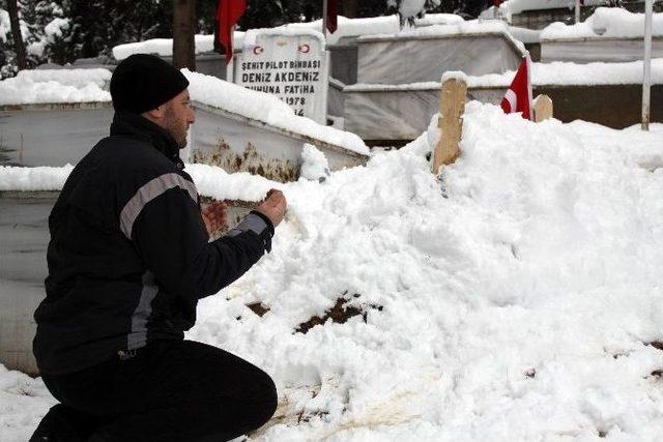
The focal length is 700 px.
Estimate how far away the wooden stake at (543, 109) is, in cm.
576.6
